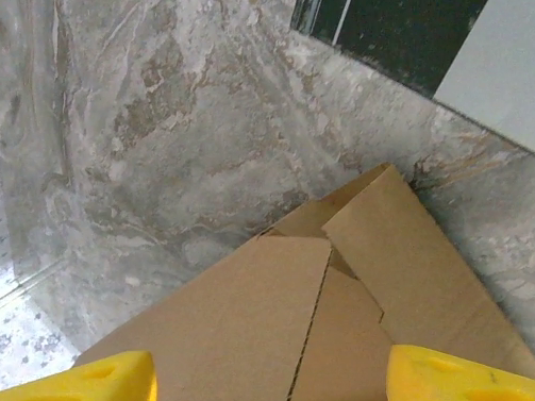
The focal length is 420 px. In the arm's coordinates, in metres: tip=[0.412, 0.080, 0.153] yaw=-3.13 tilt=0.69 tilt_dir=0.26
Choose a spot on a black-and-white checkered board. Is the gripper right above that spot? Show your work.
Black-and-white checkered board: at (498, 35)
Going straight down, the gripper lands at: (462, 150)
Gap right in the image ≈ 0.010 m
Gap up in the image ≈ 0.056 m
Image right, in the arm's axes = (cos(yaw), sin(yaw)) = (cos(-3.13), sin(-3.13)) = (-1.000, -0.012)
Image up, in the arm's axes = (-sin(yaw), cos(yaw)) = (0.012, -1.000)
Move = gap right · image right + gap up · image up = 0.010 · (-1.000, -0.012) + 0.056 · (0.012, -1.000) = (-0.009, -0.056) m
New position = tip + move = (0.412, 0.080) + (-0.009, -0.056) = (0.403, 0.024) m
Distance to move = √((-0.009)² + (-0.056)²) = 0.057 m
Lined up (within 0.02 m)? 0.057 ≥ 0.02, so no
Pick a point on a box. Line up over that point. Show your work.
Box: at (395, 285)
Going straight down, the gripper lands at: (462, 150)
Gap right in the image ≈ -0.003 m
Gap up in the image ≈ -0.045 m
Image right, in the arm's axes = (cos(yaw), sin(yaw)) = (cos(-3.13), sin(-3.13)) = (-1.000, -0.012)
Image up, in the arm's axes = (-sin(yaw), cos(yaw)) = (0.012, -1.000)
Move = gap right · image right + gap up · image up = -0.003 · (-1.000, -0.012) + (-0.045) · (0.012, -1.000) = (0.002, 0.045) m
New position = tip + move = (0.412, 0.080) + (0.002, 0.045) = (0.414, 0.125) m
Distance to move = √(0.002² + 0.045²) = 0.045 m
Lined up before moving (within 0.02 m)? 0.045 ≥ 0.02, so no
